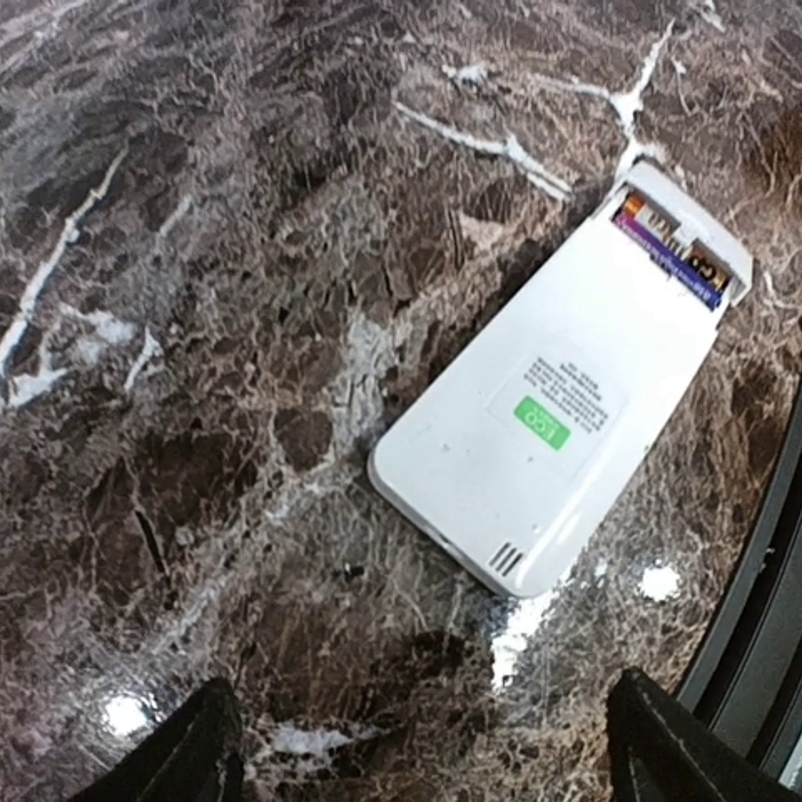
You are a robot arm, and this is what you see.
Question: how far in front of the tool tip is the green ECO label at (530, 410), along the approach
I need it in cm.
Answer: 6.5 cm.

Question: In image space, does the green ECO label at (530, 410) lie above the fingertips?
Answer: Yes.

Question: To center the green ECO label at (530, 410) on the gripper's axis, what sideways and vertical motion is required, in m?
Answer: Right 0.026 m, up 0.029 m.

